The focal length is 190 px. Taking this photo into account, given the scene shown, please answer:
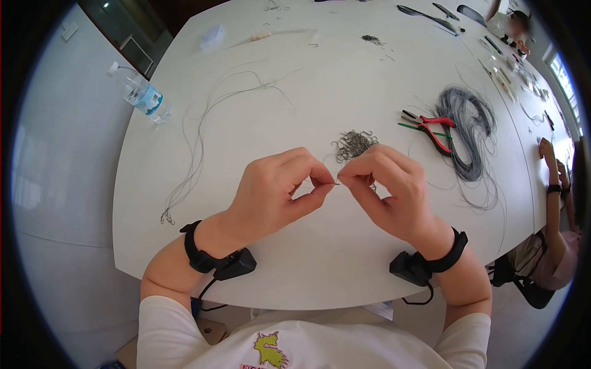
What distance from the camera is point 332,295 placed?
27.1 centimetres

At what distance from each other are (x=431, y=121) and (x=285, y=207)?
29.6 cm

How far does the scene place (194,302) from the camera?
84.0 centimetres

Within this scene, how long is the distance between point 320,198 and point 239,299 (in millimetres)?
231

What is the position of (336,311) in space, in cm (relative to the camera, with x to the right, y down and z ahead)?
(6.5, 22.7, 27.7)

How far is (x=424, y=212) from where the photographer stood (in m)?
0.15

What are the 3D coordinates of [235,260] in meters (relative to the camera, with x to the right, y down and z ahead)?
(-0.087, 0.104, 0.231)

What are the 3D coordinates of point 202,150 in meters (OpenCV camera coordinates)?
(-0.185, -0.063, 0.319)

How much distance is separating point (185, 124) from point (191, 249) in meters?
0.28

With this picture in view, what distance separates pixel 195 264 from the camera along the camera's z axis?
192mm

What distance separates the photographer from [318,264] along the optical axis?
0.860 ft

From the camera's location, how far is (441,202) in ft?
0.82

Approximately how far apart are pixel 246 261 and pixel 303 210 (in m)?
0.12

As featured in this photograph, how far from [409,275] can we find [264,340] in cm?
21.0

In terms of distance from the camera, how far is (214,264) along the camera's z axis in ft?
0.66

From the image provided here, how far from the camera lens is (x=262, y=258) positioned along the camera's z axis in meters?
0.26

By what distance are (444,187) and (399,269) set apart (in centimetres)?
16.5

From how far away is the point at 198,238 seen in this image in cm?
19.5
